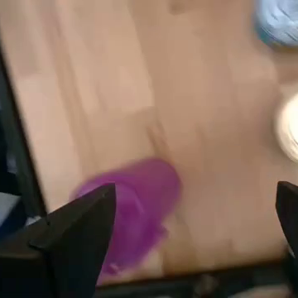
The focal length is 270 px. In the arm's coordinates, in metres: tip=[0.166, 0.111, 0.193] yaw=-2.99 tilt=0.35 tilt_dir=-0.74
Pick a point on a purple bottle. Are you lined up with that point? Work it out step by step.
Purple bottle: at (130, 206)
Going straight down, the gripper lands at: (222, 147)
Offset right in the image ≈ -0.057 m
Offset up in the image ≈ -0.031 m
Image right, in the arm's axes = (cos(yaw), sin(yaw)) = (cos(-2.99), sin(-2.99)) = (-0.989, -0.151)
Image up, in the arm's axes = (-sin(yaw), cos(yaw)) = (0.151, -0.989)
Move = offset right * image right + offset up * image up = -0.057 * (-0.989, -0.151) + (-0.031) * (0.151, -0.989) = (0.052, 0.039) m
New position = tip + move = (0.166, 0.111) + (0.052, 0.039) = (0.218, 0.150) m
Distance to move = sqrt(0.052^2 + 0.039^2) = 0.065 m
Lined up (within 0.02 m)? 0.065 >= 0.02, so no
